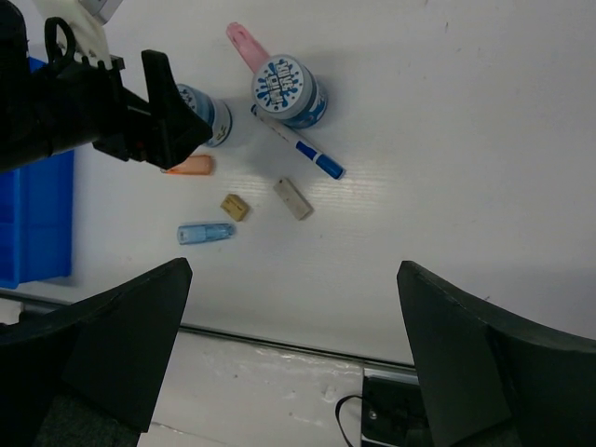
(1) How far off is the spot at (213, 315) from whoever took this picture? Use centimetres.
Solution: 50.0 centimetres
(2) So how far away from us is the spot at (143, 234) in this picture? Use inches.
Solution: 21.3 inches
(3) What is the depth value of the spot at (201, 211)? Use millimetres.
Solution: 502 millimetres
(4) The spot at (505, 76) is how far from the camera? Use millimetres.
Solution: 365 millimetres
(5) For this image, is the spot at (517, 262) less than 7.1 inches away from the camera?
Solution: no
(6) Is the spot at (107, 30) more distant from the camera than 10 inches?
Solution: yes
